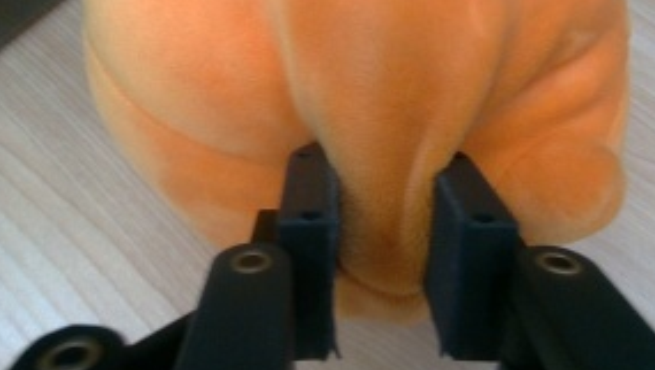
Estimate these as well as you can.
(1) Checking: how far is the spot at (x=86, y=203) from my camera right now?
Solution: 17.6 centimetres.
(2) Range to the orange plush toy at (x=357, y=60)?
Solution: 8.9 centimetres.
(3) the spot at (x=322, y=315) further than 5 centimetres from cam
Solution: Yes.
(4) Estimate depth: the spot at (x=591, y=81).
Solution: 10.9 centimetres.
